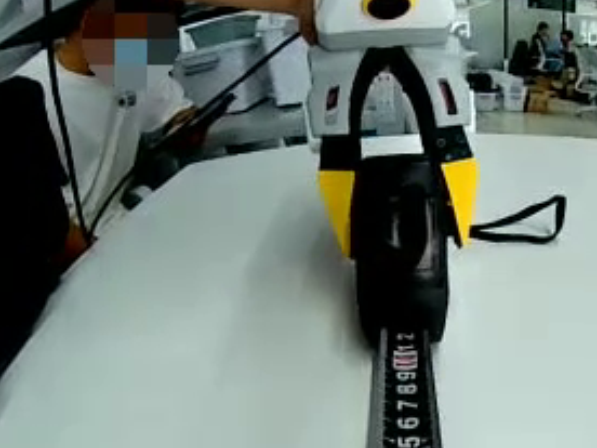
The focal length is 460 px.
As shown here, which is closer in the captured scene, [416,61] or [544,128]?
[416,61]

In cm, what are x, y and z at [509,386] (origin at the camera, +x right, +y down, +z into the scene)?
(9.4, 7.2, 18.0)

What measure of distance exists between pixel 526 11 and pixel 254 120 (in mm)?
5350

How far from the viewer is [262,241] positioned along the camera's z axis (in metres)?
0.376

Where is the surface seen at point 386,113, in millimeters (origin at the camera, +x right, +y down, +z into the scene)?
(219, -302, 1195)

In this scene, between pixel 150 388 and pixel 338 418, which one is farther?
pixel 150 388

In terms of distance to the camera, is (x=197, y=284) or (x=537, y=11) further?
(x=537, y=11)

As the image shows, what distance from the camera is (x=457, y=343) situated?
215 mm

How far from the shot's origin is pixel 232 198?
0.506 meters

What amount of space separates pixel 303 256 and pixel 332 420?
0.164 metres

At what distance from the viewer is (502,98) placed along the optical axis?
4.404m

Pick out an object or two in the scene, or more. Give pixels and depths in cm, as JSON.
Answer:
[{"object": "black tape measure case", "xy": [401, 252], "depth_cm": 19.9}]

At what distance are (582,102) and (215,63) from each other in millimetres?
4477

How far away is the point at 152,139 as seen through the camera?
1.131m

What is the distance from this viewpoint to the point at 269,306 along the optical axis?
0.920ft

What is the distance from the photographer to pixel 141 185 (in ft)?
3.807

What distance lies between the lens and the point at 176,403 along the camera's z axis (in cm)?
21.2

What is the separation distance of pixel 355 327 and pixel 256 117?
1.184m
